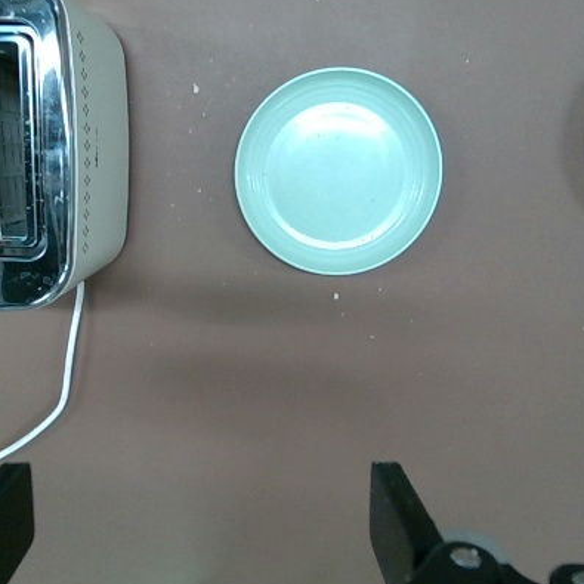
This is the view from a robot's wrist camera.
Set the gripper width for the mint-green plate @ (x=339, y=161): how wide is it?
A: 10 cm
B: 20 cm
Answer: B
